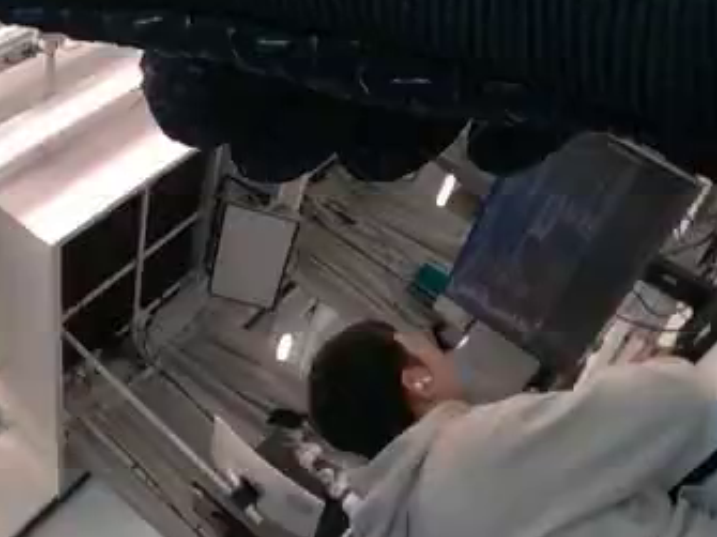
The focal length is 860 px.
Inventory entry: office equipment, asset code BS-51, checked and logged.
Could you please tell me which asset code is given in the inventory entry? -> The asset code given in the entry is BS-51.
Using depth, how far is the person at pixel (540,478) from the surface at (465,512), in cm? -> 10.0 centimeters.
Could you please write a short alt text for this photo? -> A tilted view of a cluttered indoor workspace, with a dark-haired person in a light top near a large screen.
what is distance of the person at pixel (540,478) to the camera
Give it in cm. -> 105.1 centimeters.
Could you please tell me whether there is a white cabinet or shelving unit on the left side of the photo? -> Yes, there is.
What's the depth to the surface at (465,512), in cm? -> 107.0 centimeters.
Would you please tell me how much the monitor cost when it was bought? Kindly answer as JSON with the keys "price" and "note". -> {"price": null, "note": "The photo can't show what the monitor cost."}
